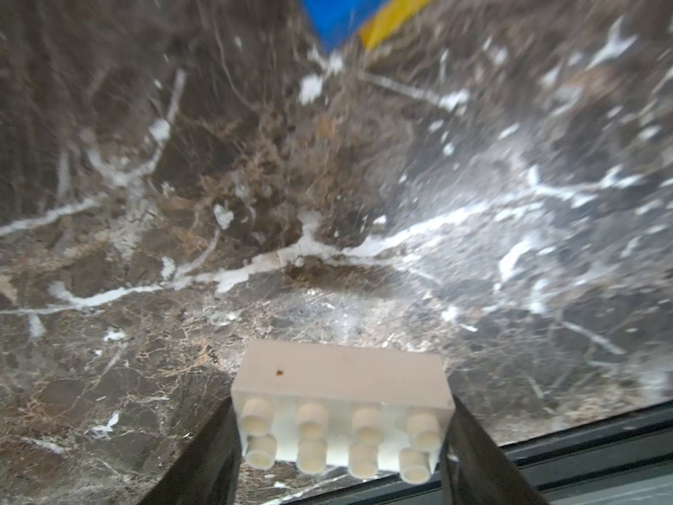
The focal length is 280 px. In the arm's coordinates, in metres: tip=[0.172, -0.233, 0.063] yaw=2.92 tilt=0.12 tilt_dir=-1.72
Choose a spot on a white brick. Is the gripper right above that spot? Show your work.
White brick: at (340, 382)
Where the gripper would land: (338, 413)
Gap right in the picture ~ 0.001 m
Gap up in the picture ~ 0.018 m
Picture right, in the arm's axes = (cos(yaw), sin(yaw)) = (cos(2.92), sin(2.92)) = (-0.976, 0.220)
Picture up, in the arm's axes = (-sin(yaw), cos(yaw)) = (-0.220, -0.976)
Move = gap right * picture right + gap up * picture up = 0.001 * (-0.976, 0.220) + 0.018 * (-0.220, -0.976) = (-0.005, -0.017) m
Goal = tip + move = (0.172, -0.233) + (-0.005, -0.017) = (0.167, -0.250) m
Distance to move = sqrt((-0.005)**2 + (-0.017)**2) = 0.018 m
Lined up (within 0.02 m)? 0.018 < 0.02, so yes
